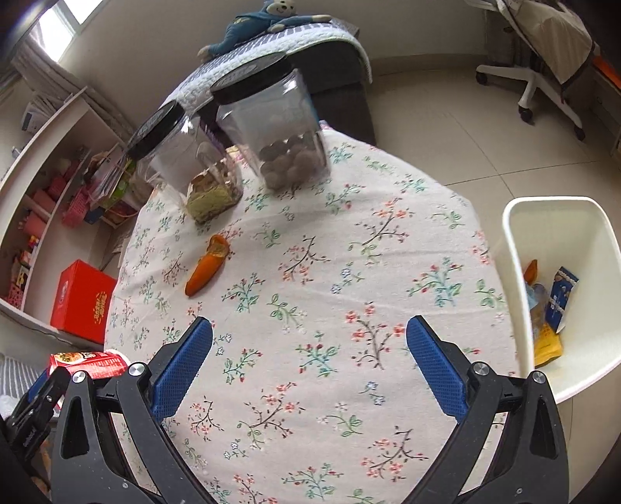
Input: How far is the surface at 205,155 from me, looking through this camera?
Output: Around 10 in.
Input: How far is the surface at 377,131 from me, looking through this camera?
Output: Around 27 in.
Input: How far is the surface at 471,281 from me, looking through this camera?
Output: Around 7 in.
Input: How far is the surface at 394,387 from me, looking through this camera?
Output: Around 7 in.
